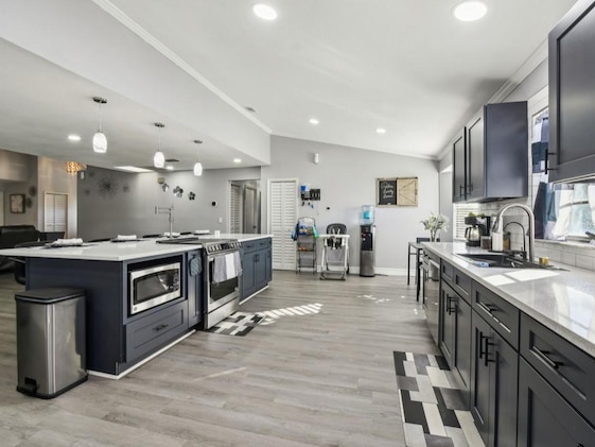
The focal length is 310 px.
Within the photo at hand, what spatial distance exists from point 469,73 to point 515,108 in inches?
20.2

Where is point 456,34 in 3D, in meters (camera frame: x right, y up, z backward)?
(1.11, 1.32, -2.18)

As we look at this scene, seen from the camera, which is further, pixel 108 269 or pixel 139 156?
pixel 139 156

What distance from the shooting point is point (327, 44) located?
2.67 m

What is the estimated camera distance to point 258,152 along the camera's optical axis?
20.6 feet

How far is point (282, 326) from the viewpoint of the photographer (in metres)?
3.41

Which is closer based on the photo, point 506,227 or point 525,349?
point 525,349

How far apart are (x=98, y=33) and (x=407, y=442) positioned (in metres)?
3.69

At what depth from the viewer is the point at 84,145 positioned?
5183 mm

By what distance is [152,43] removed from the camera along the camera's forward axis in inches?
126

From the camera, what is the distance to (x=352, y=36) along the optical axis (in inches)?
97.1

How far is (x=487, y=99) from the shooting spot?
3.24 metres

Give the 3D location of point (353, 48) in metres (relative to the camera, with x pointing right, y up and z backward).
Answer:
(0.48, 1.49, -2.64)

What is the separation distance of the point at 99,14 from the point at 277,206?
15.8 feet

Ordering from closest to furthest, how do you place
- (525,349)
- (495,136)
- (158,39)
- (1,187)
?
(525,349), (495,136), (158,39), (1,187)

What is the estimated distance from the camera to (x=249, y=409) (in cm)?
194

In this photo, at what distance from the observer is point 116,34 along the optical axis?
2.76m

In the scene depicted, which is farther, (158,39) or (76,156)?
(76,156)

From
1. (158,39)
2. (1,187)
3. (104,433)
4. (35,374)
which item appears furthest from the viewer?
(1,187)

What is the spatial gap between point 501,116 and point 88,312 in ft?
11.8

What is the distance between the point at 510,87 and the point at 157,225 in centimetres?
803

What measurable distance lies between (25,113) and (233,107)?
2.72m

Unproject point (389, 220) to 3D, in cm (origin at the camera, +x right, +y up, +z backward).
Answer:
(193, 6, -653)
